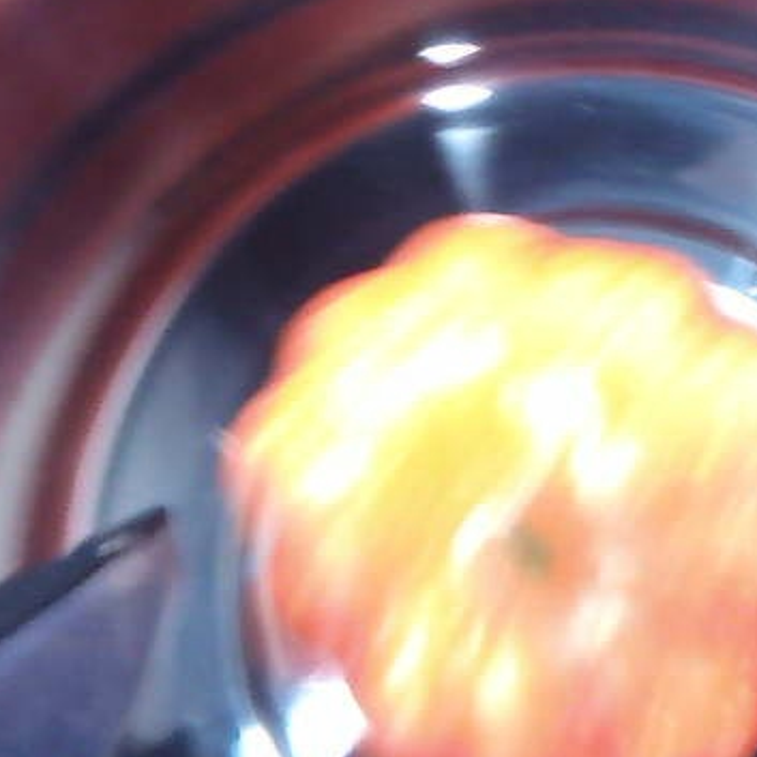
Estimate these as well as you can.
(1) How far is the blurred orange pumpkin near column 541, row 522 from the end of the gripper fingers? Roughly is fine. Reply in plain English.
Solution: The blurred orange pumpkin near column 541, row 522 is located 2 cm from the end effector's fingertips.
